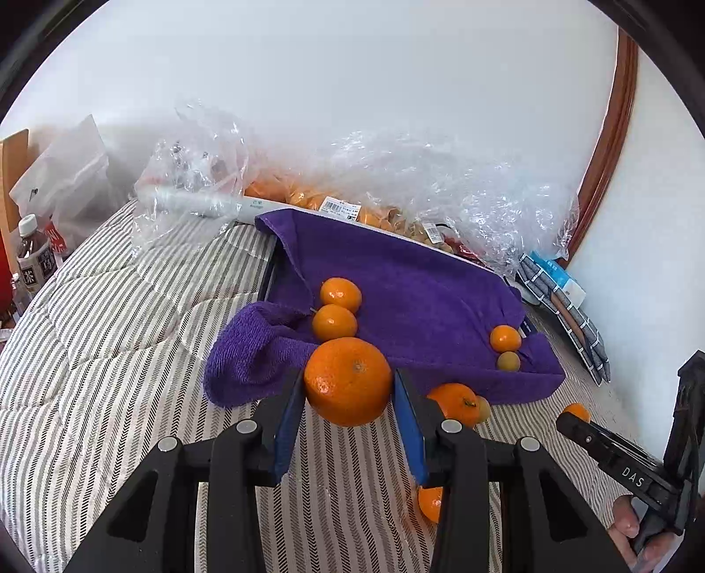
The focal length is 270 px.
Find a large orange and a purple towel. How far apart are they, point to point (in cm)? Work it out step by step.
Large orange: at (346, 373), depth ≈ 10.4 cm
Purple towel: at (429, 309), depth ≈ 29.3 cm
Gap across the image ≈ 9.4 cm
Depth gap = 29.3 − 10.4 = 18.9 cm
Total distance = √(gap across the image² + depth gap²) = √(9.4² + 18.9²) = 21.1 cm
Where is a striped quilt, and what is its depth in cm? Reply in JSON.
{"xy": [334, 504], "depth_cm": 12.3}
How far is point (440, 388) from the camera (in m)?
0.177
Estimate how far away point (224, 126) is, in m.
0.211
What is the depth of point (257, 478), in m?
0.061
